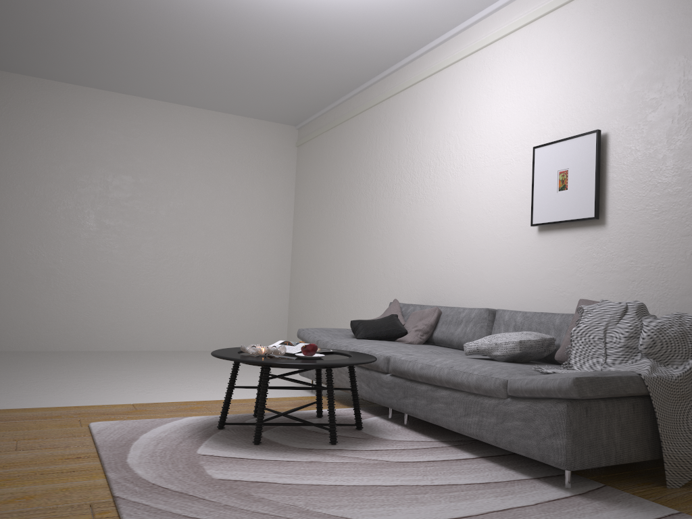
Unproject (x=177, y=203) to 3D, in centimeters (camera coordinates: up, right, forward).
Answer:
(74, -251, 781)

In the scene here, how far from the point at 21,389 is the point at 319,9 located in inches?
150

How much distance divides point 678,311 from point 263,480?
7.84ft

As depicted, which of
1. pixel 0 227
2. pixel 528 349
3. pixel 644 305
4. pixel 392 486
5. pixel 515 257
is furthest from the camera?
pixel 0 227

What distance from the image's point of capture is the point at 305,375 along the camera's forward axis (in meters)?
4.89

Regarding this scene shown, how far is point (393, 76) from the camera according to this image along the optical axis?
631 centimetres

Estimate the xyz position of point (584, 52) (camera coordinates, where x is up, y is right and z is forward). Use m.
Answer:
(1.40, 1.45, 4.04)

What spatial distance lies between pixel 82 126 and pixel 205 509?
646 centimetres

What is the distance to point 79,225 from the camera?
23.8 ft

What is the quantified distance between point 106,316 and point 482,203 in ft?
16.3

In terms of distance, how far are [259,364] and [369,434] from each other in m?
0.76

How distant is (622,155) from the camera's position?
3714 mm

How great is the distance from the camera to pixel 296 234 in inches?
332

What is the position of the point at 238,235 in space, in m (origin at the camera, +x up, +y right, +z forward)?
(0.34, -1.79, 8.18)

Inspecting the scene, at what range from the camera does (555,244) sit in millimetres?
4144

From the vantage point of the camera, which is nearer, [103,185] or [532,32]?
[532,32]

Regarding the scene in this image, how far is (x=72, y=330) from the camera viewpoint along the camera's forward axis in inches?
282

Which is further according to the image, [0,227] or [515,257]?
[0,227]

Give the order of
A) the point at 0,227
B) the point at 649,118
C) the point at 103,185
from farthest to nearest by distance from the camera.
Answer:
the point at 103,185
the point at 0,227
the point at 649,118

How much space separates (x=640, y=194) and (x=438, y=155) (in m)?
2.21

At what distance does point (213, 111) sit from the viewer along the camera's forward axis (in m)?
8.08

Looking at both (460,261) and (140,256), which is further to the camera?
(140,256)

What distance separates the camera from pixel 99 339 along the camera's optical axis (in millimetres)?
7310
